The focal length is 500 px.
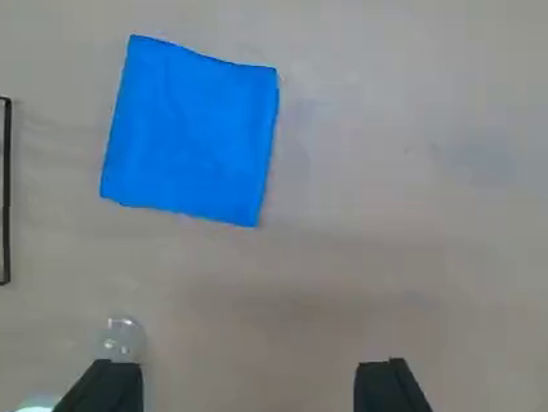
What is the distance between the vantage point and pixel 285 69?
58.4cm

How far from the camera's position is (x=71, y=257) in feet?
2.016

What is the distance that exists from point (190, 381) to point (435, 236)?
1.171 ft

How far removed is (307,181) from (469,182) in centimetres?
19.7

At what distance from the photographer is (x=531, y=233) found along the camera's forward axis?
60.5 cm

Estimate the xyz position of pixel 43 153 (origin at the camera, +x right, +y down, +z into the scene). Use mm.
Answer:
(-275, -63, 599)

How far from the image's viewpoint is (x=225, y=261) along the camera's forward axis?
613 millimetres

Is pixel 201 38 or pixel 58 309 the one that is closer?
pixel 201 38

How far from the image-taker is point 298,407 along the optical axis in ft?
2.085

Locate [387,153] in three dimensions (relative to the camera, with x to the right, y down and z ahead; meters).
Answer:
(0.136, -0.063, 0.595)

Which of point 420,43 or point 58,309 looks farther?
point 58,309

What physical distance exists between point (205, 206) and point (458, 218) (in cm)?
30.5

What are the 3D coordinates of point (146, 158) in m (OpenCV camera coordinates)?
(-0.145, -0.054, 0.570)

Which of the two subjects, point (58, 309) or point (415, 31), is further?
point (58, 309)

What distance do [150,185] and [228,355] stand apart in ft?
0.770

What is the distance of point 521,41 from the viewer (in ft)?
1.892

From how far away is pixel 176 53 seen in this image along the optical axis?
1.841ft

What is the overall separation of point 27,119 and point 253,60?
276 millimetres

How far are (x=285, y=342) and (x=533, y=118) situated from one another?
1.332 ft

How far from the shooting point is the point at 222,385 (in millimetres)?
633

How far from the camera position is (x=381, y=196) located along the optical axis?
23.66 inches
